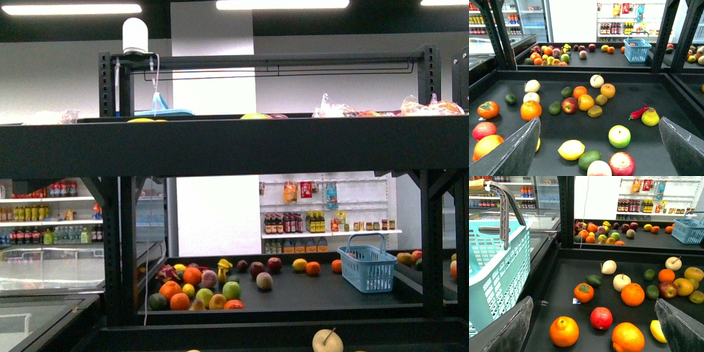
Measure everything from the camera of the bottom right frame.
Input: Side of the teal basket at (491, 264) with respect to the end effector: left or right?
Output: Left, judging by the image.
